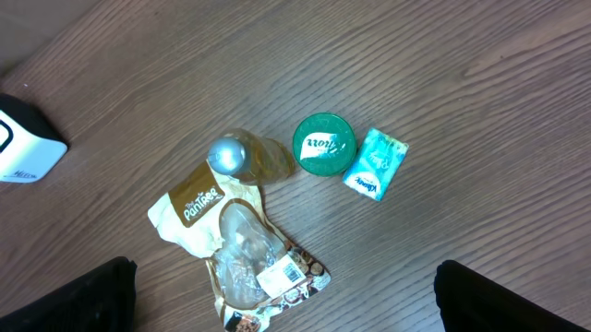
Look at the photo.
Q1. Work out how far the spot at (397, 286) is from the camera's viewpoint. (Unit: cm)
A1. 37.0 centimetres.

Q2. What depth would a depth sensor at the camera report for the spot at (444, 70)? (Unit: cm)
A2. 36.3 centimetres.

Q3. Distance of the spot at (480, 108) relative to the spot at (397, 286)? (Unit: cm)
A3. 23.8 centimetres.

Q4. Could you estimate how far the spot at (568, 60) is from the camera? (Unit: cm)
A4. 33.9 centimetres.

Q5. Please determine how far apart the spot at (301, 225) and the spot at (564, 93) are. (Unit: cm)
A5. 34.4 centimetres.

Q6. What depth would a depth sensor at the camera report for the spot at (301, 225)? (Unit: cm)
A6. 39.2 centimetres.

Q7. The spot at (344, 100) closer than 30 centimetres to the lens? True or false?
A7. False.

